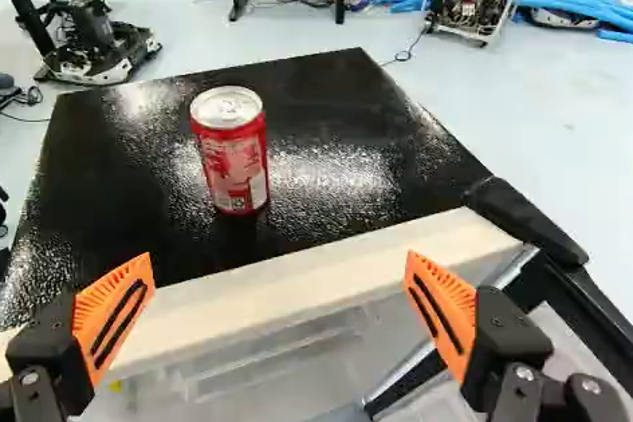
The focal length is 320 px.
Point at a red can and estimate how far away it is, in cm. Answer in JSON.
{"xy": [232, 154], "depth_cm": 24.5}
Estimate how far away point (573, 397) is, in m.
0.097
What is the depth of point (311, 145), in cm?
36.4
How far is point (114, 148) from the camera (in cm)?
36.2
